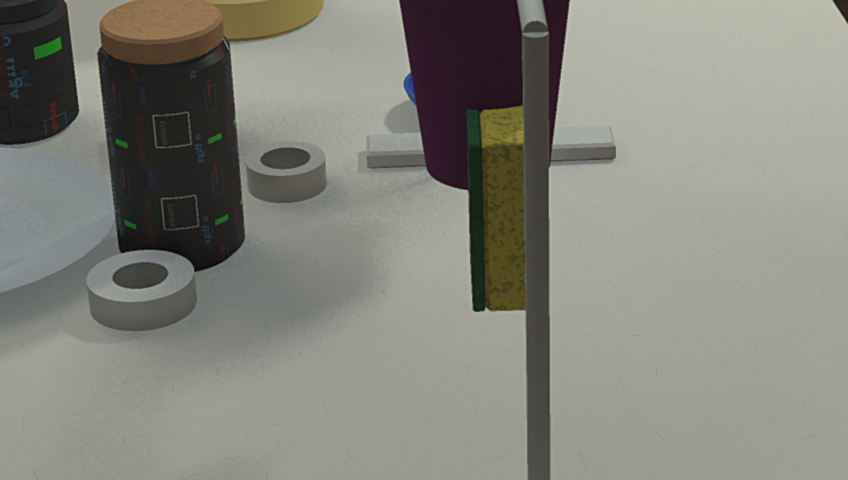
How far do you reckon pixel 197,61 is from the jar at 171,130?
Answer:
about 0.04 m
Determine whether the jar at 171,130 or the sponge at 496,209 is closer to the camera.
Answer:
the sponge
What's the z-distance of pixel 595,277 from the camera?
Answer:
about 1.24 m
